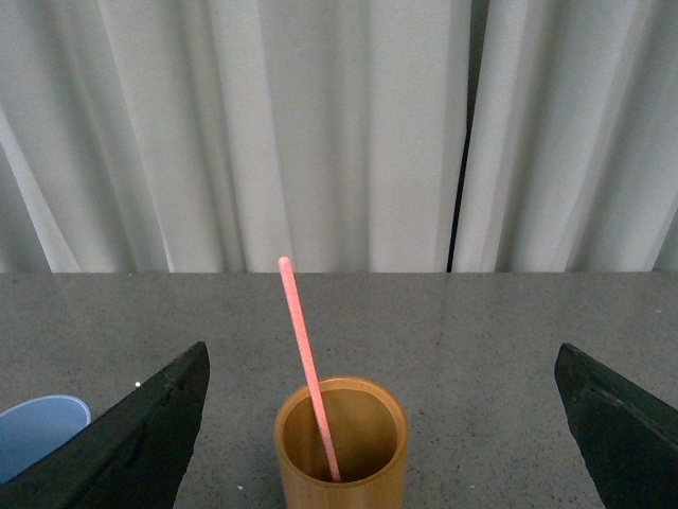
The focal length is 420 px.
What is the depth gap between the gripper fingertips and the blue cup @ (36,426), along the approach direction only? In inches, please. 5 inches
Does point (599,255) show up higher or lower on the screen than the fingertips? Higher
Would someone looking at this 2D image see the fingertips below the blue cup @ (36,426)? No
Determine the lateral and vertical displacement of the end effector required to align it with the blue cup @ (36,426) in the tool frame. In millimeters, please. Left 227 millimeters, down 186 millimeters
